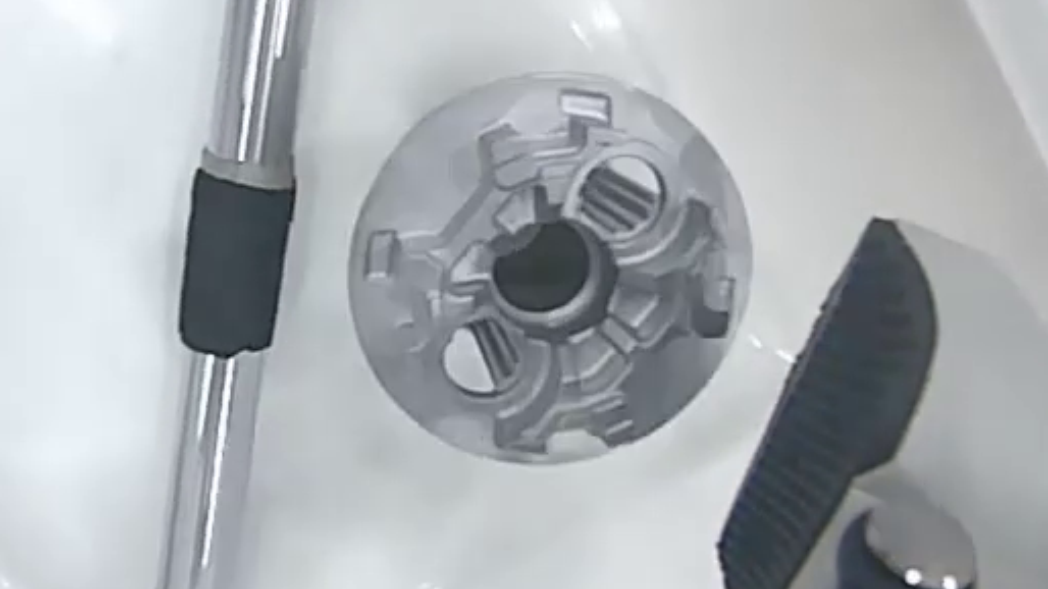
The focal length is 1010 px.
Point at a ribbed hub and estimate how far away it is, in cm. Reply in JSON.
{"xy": [537, 278], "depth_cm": 15.0}
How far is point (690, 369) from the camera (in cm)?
15.5
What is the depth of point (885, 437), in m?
0.083
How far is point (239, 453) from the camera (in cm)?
19.7
